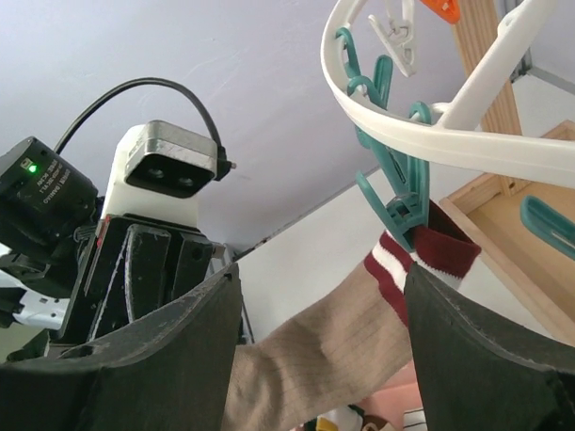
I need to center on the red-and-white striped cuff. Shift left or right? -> Right.
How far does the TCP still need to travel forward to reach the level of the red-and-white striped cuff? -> Approx. 2.8 centimetres.
